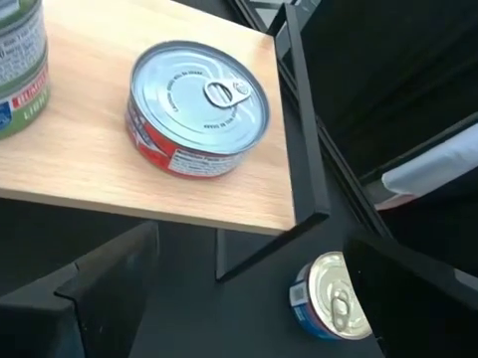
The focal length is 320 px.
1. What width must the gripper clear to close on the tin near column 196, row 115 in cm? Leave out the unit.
8.4
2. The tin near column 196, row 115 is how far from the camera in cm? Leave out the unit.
18.5
